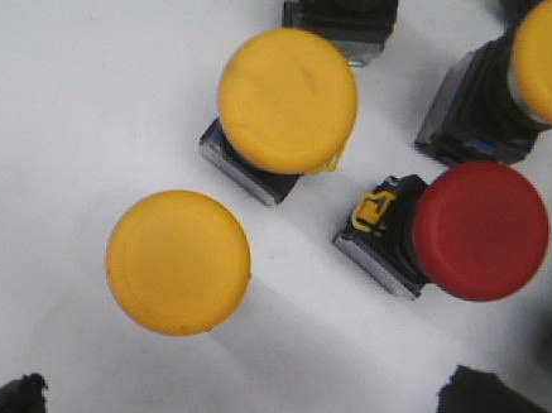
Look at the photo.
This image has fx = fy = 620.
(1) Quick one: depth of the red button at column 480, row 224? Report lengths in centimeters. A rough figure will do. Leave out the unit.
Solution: 17
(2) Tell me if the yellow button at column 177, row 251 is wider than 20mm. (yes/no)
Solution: yes
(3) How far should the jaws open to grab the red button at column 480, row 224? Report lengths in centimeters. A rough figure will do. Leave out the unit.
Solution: 4
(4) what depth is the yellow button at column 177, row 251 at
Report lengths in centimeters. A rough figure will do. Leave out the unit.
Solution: 16
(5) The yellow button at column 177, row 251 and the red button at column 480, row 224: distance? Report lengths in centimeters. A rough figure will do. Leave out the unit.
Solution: 8
